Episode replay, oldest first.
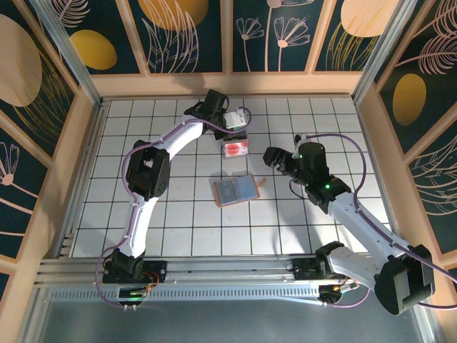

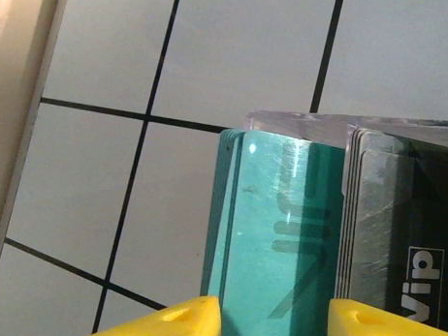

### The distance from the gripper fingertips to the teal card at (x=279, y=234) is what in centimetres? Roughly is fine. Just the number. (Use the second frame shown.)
3

